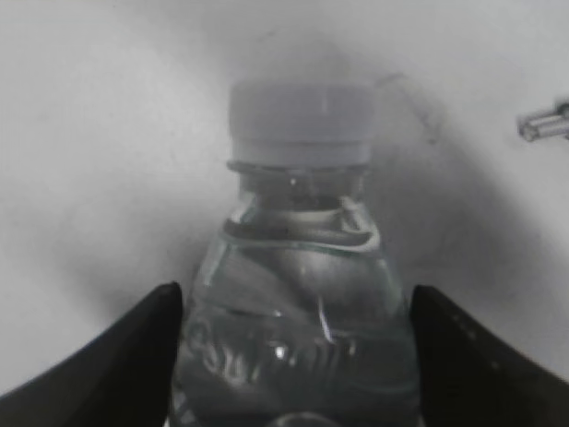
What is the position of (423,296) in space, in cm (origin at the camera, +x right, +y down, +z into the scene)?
(3.3, 2.0, 11.0)

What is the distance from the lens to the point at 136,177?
0.452 feet

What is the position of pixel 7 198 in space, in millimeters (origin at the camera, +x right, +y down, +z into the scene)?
(-84, -5, 140)

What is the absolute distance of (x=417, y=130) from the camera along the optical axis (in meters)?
0.133

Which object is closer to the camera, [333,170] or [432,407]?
[432,407]

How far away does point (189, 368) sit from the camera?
104 millimetres

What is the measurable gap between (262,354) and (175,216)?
0.058 metres

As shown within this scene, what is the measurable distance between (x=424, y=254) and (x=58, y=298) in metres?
0.117

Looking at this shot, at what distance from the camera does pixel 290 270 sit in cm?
11.2

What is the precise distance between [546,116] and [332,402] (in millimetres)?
101

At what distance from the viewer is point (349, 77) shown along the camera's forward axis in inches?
5.10

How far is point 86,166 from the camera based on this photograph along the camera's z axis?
0.137m

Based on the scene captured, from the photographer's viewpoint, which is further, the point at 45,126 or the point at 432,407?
the point at 45,126

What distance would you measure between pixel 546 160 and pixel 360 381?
0.288 ft

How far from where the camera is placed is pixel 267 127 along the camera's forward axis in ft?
0.415

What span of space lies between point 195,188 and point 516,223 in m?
0.098

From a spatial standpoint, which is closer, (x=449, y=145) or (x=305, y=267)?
(x=305, y=267)

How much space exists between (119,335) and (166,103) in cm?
7.0

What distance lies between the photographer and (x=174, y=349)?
0.370 ft

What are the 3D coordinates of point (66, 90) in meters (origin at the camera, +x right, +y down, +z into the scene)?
(-0.063, -0.036, 0.132)

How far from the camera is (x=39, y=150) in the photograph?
0.136 m
